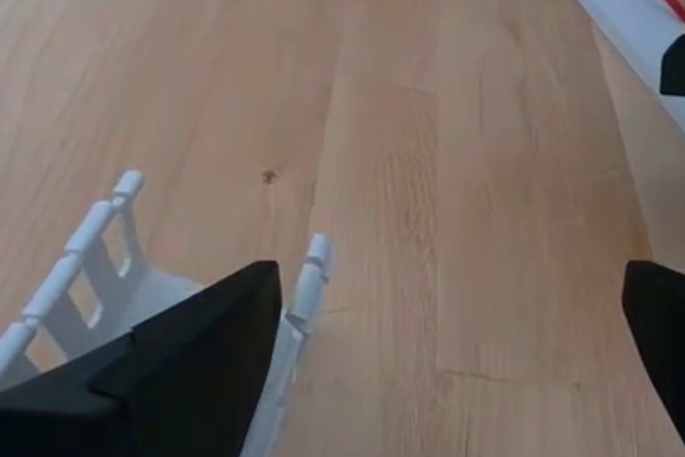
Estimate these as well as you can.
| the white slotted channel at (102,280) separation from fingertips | 9 cm. |
